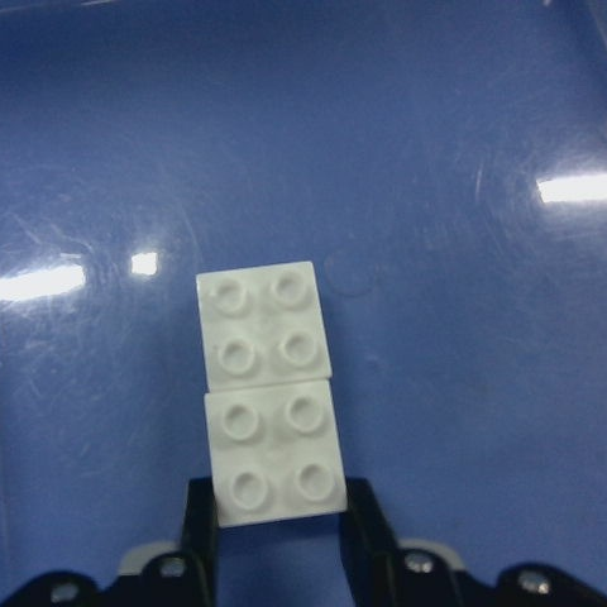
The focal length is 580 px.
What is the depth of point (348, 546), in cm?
12.2
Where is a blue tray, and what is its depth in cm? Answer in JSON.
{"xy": [57, 158], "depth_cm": 18.7}
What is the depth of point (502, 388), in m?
0.167
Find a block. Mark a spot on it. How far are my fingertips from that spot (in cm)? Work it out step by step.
Where the fingertips would meet: pixel (279, 519), depth ~ 16.0 cm
Block: pixel (276, 460), depth ~ 14.2 cm
Ahead = object depth - fingertip depth = 14.2 - 16.0 = -1.8 cm
Right of the fingertips ~ -0.2 cm
Down from the fingertips ~ -2.1 cm
Distance = sqrt(ahead**2 + right**2 + down**2) = sqrt((-1.8)**2 + (-0.2)**2 + (-2.1)**2) = 2.8 cm
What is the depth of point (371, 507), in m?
0.137
